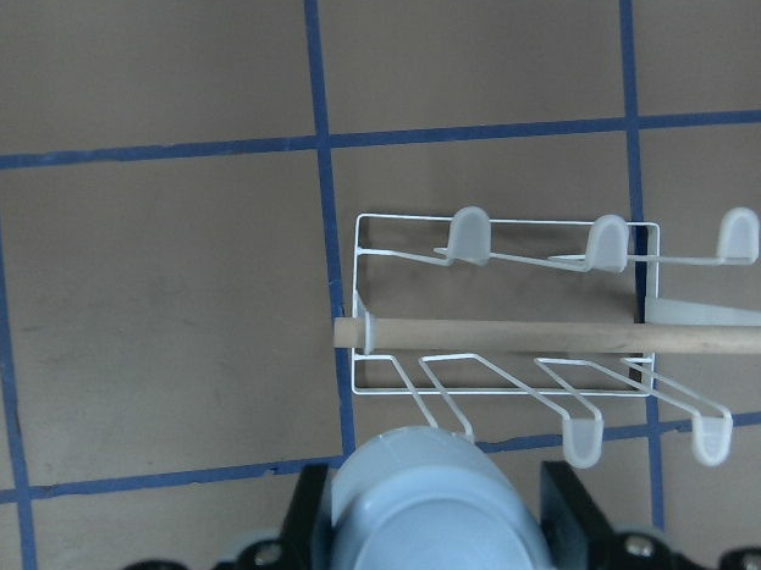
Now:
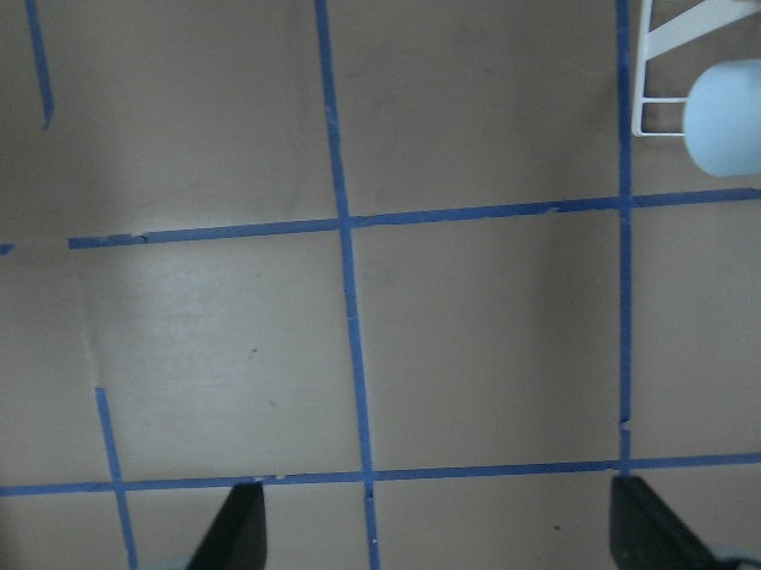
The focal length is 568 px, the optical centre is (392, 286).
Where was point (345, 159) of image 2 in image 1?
[25, 419]
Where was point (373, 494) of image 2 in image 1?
out of view
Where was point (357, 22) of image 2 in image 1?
[37, 270]
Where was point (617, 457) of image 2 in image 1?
out of view
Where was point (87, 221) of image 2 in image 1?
out of view
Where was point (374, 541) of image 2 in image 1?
out of view
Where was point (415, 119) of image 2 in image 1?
[108, 374]
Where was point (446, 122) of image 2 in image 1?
[144, 378]
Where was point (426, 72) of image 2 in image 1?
[119, 324]
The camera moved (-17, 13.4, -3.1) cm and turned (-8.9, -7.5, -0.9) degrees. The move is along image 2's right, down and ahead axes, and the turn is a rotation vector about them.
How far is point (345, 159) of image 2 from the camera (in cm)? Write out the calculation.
In image 1: (25, 419)
Lens distortion: small
Without the rotation = (25, 419) rotated by (8.9, 7.5, 0.9) degrees = (128, 318)
Parallax in x = 128 − 345 = -217 px
Pixels from centre = 128 − 392 = -264 px
Depth = (focal length × move right − pixels from centre × move ahead) ÷ parallax = (568 × (-17) − (-264) × (-3.1)) ÷ (-217) = (-9656 − 818.4) ÷ (-217) = -10474.4 ÷ (-217) = 48.3 cm
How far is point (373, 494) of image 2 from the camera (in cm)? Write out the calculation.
In image 1: out of view, so can't triangulate
Estimated depth ≈ 54.0 cm
